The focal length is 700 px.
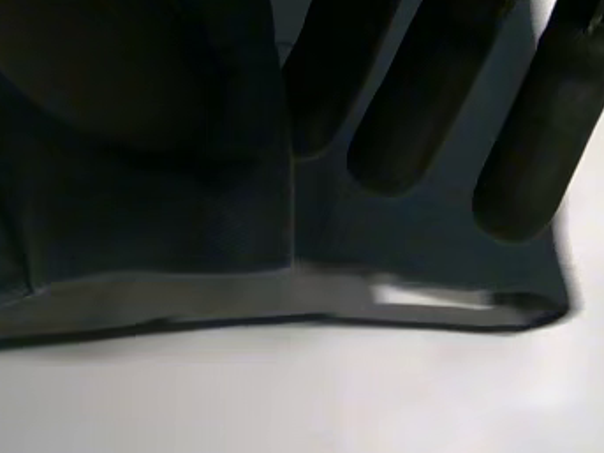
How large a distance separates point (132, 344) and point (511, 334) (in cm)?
19.9

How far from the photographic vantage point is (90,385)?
209 millimetres

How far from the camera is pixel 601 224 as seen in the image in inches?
16.56

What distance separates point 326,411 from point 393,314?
0.173 ft

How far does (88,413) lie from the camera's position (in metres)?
0.207

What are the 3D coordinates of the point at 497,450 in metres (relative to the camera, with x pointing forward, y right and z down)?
(0.323, 0.091, 0.104)

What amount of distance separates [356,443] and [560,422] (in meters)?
0.143

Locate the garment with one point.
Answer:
[147, 245]

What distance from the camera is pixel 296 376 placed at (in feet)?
0.847

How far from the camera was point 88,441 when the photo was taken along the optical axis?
20.6 cm

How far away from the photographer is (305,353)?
263mm

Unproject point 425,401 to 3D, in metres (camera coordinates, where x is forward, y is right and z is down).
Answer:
(0.298, 0.053, 0.075)

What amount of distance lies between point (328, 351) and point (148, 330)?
0.251 feet

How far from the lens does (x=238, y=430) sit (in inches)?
9.36

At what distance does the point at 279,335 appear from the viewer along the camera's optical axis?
10.12 inches
